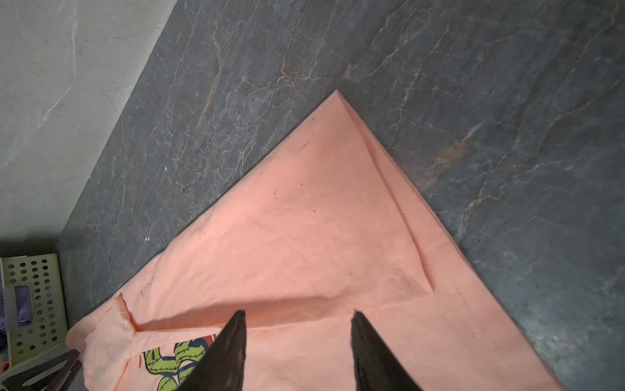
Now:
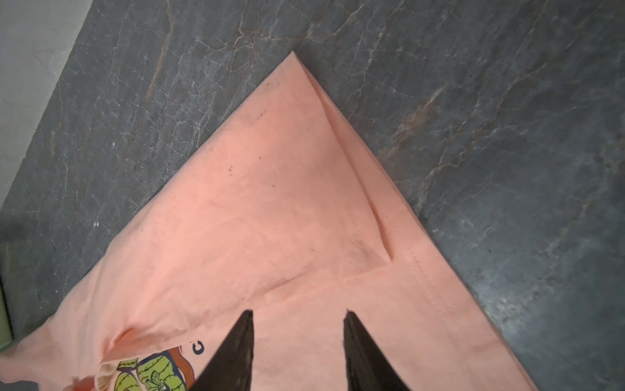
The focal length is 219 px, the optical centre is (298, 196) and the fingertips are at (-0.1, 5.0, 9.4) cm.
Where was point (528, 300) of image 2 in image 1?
[582, 340]
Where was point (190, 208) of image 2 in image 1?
[236, 225]
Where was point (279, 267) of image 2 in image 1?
[318, 288]
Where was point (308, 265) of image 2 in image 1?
[346, 289]
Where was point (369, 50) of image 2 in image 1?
[405, 89]
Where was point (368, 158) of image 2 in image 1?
[409, 189]
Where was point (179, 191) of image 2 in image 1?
[224, 212]
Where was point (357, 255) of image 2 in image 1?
[397, 282]
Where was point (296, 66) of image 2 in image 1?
[338, 103]
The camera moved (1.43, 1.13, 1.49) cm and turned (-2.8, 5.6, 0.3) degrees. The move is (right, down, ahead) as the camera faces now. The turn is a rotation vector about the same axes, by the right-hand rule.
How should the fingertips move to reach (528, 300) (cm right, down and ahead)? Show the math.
In image 1: (582, 340)
Lens distortion: small, but non-square pixels can throw off triangulation
Depth ≈ 12.4 cm
Right of the camera ≈ 13.1 cm
Down from the camera ≈ 5.5 cm
From the fingertips = (right, down, depth) − fingertips = (13.1, 5.5, 12.4) − (-0.1, 5.0, 9.4) = (13.2, 0.5, 3.0) cm
Between the fingers? no
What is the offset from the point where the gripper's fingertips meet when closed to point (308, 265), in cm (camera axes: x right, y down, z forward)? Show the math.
In image 1: (346, 289)
Lens distortion: small
Corrected for the turn = (346, 289) rotated by (2.8, -5.6, -0.3) degrees = (324, 275)
Shift in x = 324 − 308 = 16 px
Pixels from centre = 324 − 298 = 26 px
Depth = (focal length × move right − pixels from centre × move ahead) / shift = (219 × 1.43 − 26 × 1.49) / 16 = (313.17 − 38.74) / 16 = 274.43 / 16 = 17.2 cm
Right of the camera ≈ 0.7 cm
Down from the camera ≈ 5.1 cm
From the fingertips = (right, down, depth) − fingertips = (0.7, 5.1, 17.2) − (-0.1, 5.0, 9.4) = (0.8, 0.1, 7.8) cm
Between the fingers? no
